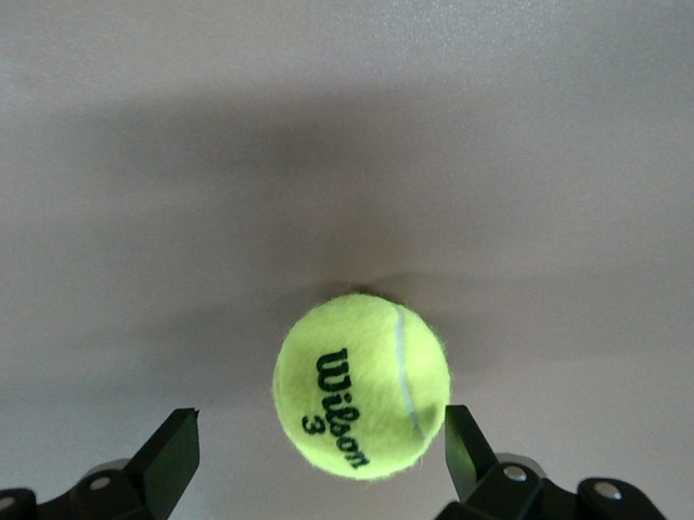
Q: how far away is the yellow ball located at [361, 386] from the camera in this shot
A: It's 139 mm away.
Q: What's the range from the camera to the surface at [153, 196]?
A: The camera is 169 mm from the surface at [153, 196].
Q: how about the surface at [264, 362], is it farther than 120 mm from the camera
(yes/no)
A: Yes.
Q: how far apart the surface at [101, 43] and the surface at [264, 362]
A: Roughly 146 mm in a straight line.
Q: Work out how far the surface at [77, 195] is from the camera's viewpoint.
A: Maybe 170 mm.
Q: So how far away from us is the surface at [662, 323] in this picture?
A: Somewhere near 184 mm.
